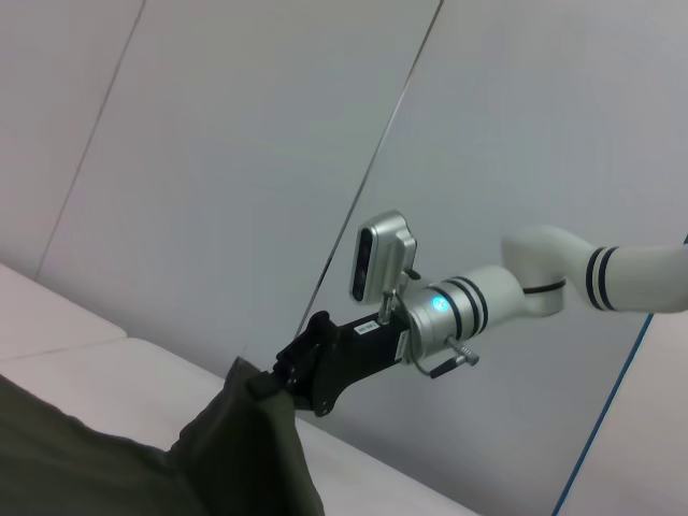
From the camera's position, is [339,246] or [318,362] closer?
[318,362]

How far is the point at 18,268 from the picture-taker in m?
0.932

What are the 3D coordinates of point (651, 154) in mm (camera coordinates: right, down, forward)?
(359, -123, 756)

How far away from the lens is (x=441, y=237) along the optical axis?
0.805 meters

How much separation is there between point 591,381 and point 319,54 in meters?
0.520

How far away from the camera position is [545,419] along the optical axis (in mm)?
776

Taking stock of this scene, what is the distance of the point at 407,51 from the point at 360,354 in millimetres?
436

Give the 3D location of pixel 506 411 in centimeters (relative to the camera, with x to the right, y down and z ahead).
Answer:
(20.2, 17.9, 78.6)

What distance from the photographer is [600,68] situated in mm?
769

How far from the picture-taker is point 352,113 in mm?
832

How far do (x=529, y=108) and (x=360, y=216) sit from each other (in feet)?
0.785

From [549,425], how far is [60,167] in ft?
2.382

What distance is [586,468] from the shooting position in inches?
30.64

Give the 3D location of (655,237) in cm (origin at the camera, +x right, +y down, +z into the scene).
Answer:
(36.3, -2.8, 75.4)

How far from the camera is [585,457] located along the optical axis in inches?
30.46

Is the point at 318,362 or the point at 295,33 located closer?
the point at 318,362

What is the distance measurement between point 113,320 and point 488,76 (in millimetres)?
585

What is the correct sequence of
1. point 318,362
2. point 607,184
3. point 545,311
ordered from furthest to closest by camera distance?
point 607,184, point 545,311, point 318,362

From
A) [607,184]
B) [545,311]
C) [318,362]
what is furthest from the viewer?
[607,184]

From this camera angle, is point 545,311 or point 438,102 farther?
point 438,102

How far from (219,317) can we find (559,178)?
1.508ft

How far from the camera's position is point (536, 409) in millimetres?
778

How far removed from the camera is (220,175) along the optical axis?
869mm
